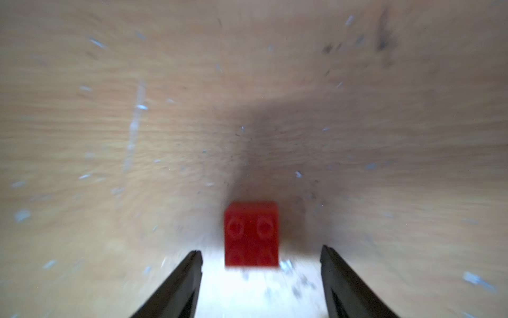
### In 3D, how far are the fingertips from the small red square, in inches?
0.5 inches

